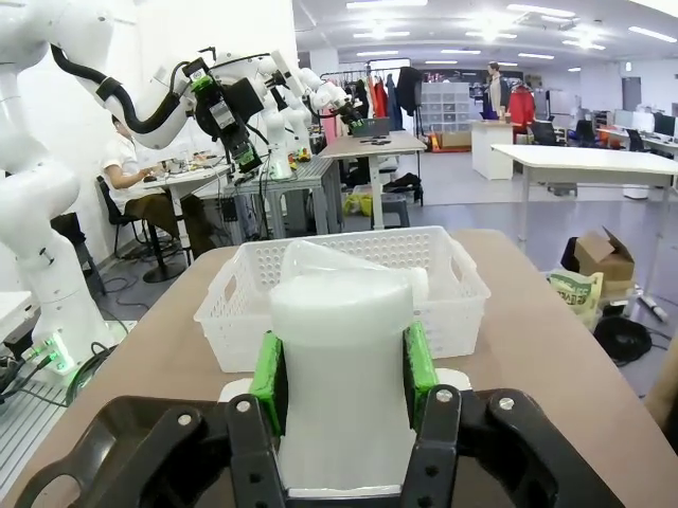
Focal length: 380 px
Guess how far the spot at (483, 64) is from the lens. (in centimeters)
551.6 centimeters.
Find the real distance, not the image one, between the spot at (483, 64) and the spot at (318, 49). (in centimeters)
275.9 centimeters.
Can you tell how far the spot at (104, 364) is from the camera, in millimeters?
410 millimeters.
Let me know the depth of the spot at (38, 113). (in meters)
2.171 meters.
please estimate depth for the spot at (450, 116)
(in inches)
237.1 inches.
